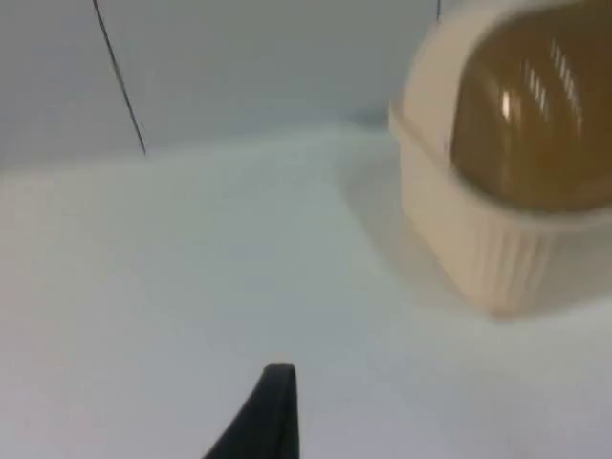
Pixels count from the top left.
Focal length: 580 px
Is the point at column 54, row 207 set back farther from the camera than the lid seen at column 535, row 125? yep
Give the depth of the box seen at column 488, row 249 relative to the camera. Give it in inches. 18.6 inches
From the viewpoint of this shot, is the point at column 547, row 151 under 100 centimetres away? yep
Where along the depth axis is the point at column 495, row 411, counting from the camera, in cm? 43.9 centimetres
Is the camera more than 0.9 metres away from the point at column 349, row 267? nope
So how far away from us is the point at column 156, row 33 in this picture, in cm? 68.8 centimetres
